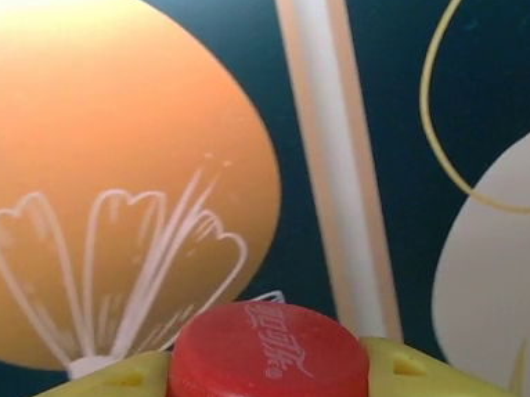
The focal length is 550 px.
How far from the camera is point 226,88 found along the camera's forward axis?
34.8 centimetres

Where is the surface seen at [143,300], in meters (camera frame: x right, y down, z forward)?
(-0.084, 0.070, 0.377)

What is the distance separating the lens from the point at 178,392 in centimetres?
7.6

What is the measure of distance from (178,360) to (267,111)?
286 millimetres

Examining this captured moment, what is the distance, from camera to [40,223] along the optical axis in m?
0.356

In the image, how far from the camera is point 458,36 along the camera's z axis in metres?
0.355

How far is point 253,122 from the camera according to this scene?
355 mm

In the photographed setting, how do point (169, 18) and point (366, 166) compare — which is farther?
point (366, 166)

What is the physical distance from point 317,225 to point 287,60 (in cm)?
11.3

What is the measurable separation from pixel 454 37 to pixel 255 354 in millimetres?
329

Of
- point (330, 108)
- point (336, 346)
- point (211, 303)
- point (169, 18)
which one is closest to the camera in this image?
point (336, 346)

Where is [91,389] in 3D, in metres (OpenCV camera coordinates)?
(-0.024, 0.027, 0.076)

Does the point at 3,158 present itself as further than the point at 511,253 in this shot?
No

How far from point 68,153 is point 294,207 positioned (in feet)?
0.499

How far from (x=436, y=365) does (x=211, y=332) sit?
0.110ft

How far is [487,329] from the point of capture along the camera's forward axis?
0.410 m

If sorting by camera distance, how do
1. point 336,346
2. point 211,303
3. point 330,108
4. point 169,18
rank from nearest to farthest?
point 336,346 < point 169,18 < point 330,108 < point 211,303

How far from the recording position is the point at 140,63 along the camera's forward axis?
0.339 m

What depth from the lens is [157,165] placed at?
355 mm

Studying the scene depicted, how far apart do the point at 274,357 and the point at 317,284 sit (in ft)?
1.026

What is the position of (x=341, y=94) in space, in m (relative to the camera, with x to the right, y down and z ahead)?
(0.050, -0.068, 0.356)

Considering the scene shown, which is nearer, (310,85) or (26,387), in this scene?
(310,85)

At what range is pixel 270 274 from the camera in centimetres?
38.2
